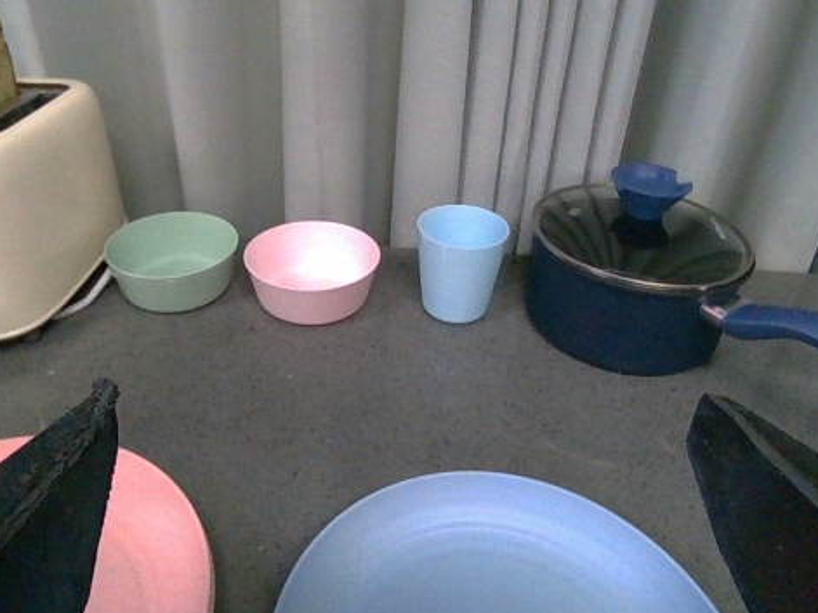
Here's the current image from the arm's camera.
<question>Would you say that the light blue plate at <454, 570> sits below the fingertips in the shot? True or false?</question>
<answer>true</answer>
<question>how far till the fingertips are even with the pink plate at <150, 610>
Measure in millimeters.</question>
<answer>135 mm</answer>
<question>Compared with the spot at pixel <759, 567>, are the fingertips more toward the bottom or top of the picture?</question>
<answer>top</answer>
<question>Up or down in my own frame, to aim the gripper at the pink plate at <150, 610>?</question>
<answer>down</answer>
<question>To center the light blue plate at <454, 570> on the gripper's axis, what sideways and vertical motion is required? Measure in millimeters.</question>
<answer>right: 53 mm / down: 267 mm</answer>
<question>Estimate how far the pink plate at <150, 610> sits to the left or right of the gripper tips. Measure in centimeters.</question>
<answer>left: 10.5 cm</answer>
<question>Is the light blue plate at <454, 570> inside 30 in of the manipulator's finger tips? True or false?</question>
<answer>true</answer>
